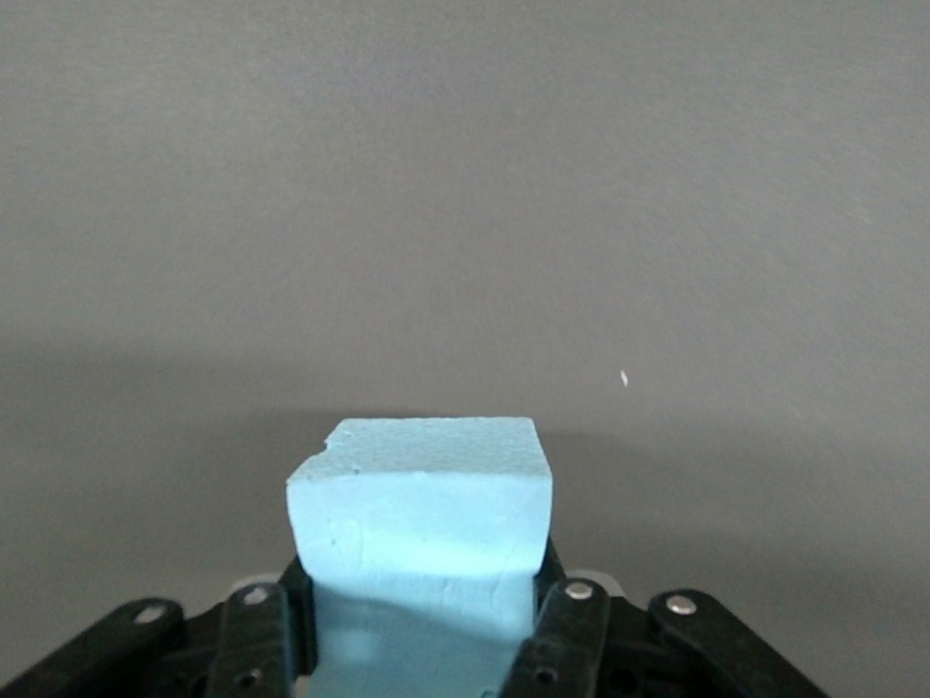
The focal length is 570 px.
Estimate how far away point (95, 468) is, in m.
0.23
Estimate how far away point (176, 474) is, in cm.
23.4
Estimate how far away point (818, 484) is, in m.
0.25
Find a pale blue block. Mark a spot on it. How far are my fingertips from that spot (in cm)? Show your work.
Where the fingertips would meet: pixel (434, 568), depth ≈ 16.4 cm
Pale blue block: pixel (422, 515), depth ≈ 11.9 cm
Ahead = object depth - fingertip depth = 11.9 - 16.4 = -4.5 cm
Right of the fingertips ≈ 0.0 cm
Down from the fingertips ≈ -2.8 cm
Straight-line distance = √(ahead² + right² + down²) = √((-4.5)² + 0.0² + (-2.8)²) = 5.3 cm
